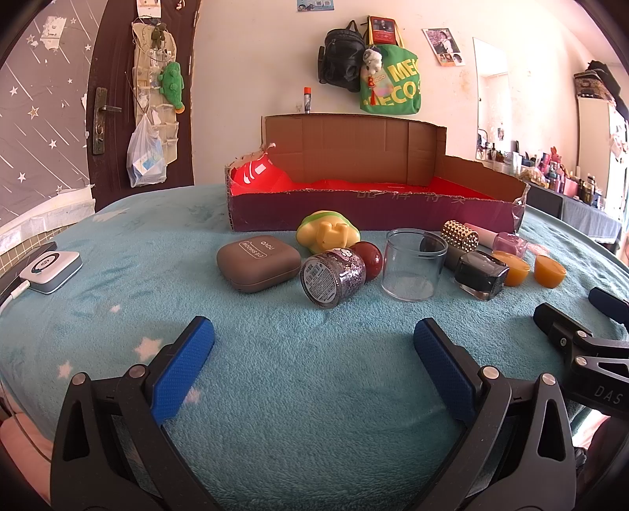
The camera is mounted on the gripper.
Width-wise, the brown case comes in at 0.05 metres.
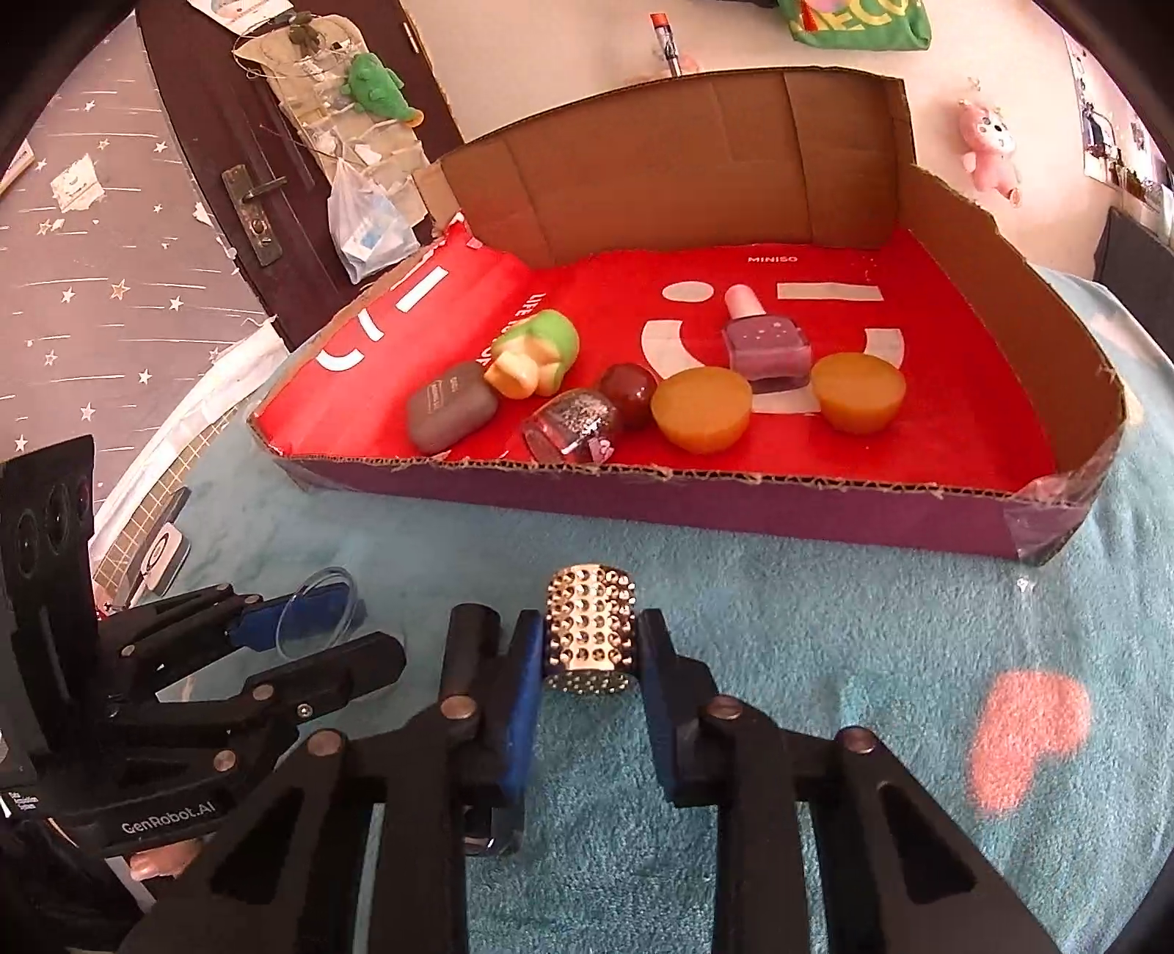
Width-wise, the gold studded cylinder comes in at 0.02 metres.
